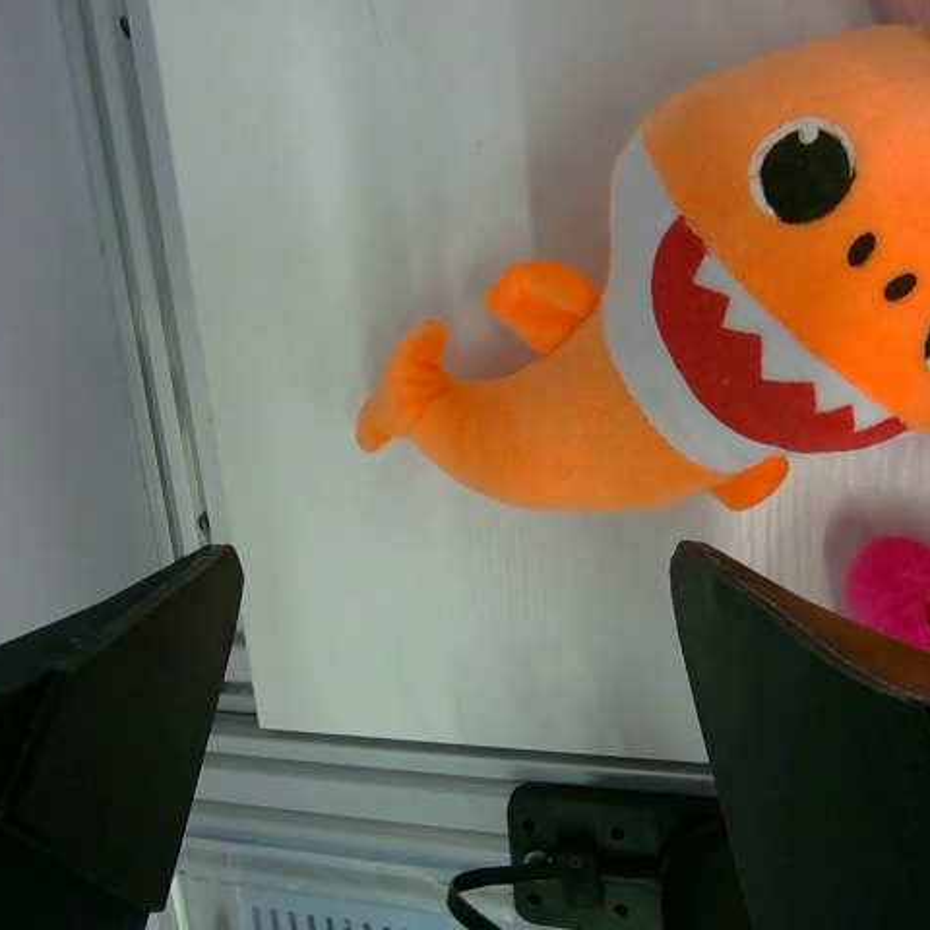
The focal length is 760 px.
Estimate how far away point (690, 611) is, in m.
0.136
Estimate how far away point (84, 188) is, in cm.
36.8
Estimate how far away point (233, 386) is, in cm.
34.2
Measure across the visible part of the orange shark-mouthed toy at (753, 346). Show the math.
Physical size: about 9.8 cm
Edge pixels: (612, 191), (847, 449)
Size in the image = sqrt((847 - 612)^2 + (449 - 191)^2) = 349 px
